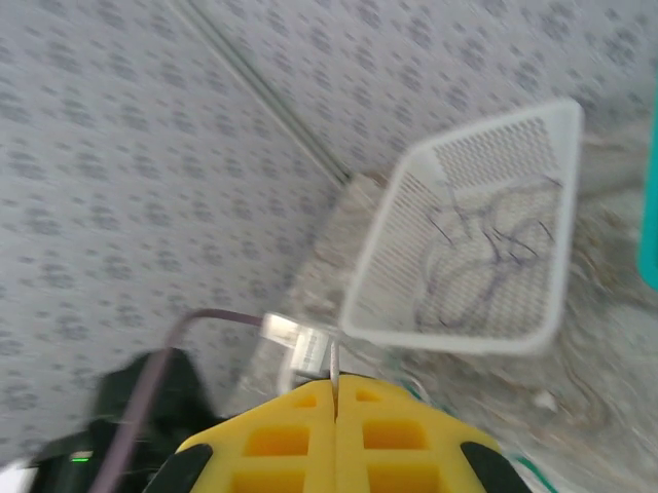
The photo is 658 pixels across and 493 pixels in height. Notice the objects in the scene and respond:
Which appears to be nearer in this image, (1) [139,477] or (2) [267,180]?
(1) [139,477]

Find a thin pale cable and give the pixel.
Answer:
[334, 362]

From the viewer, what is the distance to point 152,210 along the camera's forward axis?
0.722 metres

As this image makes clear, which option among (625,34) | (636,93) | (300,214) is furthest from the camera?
(300,214)

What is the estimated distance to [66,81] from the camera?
63.5cm

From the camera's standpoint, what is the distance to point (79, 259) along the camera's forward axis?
0.645 meters

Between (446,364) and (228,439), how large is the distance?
1.604 feet

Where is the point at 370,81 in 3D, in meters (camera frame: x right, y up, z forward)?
(0.074, 0.303, 0.733)

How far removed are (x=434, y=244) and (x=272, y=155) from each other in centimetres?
43.5

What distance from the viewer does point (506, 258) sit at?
53.7 centimetres

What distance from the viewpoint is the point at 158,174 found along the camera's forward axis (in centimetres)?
72.9

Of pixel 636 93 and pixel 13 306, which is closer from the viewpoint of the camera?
pixel 636 93

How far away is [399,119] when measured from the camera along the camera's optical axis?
2.554 feet

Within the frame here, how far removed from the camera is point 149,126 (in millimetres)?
719

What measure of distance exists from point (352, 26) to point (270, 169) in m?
0.347

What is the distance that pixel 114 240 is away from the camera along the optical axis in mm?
679

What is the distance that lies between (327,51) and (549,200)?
0.454m

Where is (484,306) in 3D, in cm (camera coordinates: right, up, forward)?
(19.9, -7.7, 51.6)
